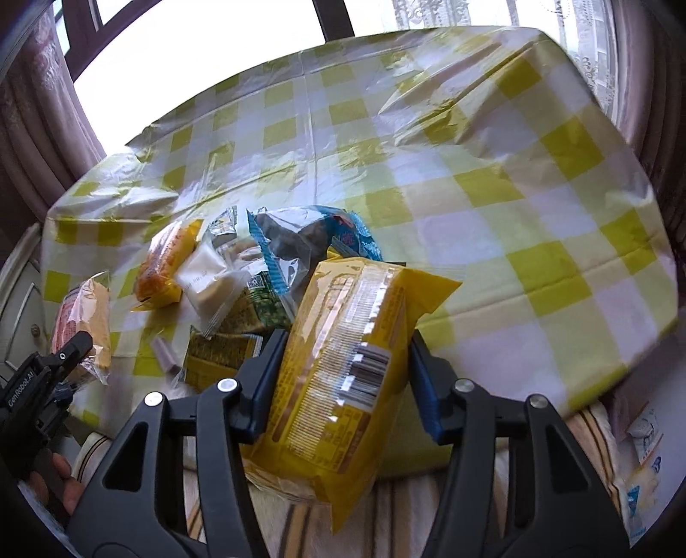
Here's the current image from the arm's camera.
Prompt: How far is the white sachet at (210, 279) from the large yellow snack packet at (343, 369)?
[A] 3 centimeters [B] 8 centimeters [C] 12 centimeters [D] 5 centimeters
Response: [C]

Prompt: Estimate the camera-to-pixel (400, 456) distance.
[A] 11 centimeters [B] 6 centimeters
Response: [A]

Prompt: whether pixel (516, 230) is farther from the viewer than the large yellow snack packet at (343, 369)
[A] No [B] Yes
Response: [B]

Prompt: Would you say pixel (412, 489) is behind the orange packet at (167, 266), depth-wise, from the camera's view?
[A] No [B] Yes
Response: [A]

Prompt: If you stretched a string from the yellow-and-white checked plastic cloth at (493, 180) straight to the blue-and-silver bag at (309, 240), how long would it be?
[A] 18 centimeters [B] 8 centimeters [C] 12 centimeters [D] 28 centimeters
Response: [A]

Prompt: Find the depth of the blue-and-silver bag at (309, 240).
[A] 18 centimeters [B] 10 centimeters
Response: [A]

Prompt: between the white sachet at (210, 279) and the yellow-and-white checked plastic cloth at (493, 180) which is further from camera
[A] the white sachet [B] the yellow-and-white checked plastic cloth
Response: [B]

